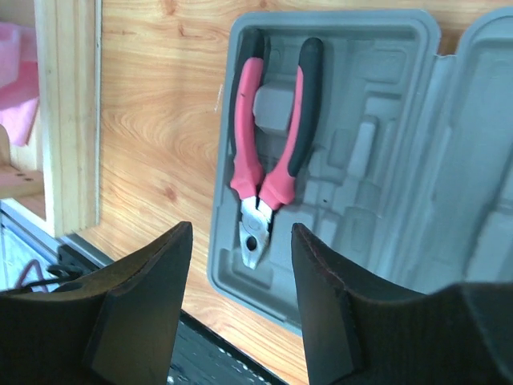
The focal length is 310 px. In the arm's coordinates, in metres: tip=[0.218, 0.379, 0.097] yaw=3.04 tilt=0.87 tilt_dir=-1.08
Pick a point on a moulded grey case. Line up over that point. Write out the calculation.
Moulded grey case: pixel (405, 180)
Spot straight below the gripper: (301, 205)
Gap right in the picture ≈ 0.062 m
Gap up in the picture ≈ 0.022 m
Picture right, in the arm's axes = (cos(yaw), sin(yaw)) = (cos(3.04), sin(3.04)) = (-0.995, 0.101)
Picture up, in the arm's axes = (-sin(yaw), cos(yaw)) = (-0.101, -0.995)
Move = gap right * picture right + gap up * picture up = 0.062 * (-0.995, 0.101) + 0.022 * (-0.101, -0.995) = (-0.064, -0.016) m
Goal = tip + move = (0.218, 0.379) + (-0.064, -0.016) = (0.154, 0.363) m
Distance to move = sqrt((-0.064)^2 + (-0.016)^2) = 0.066 m
Lined up before moving (within 0.02 m)? 0.066 >= 0.02, so no
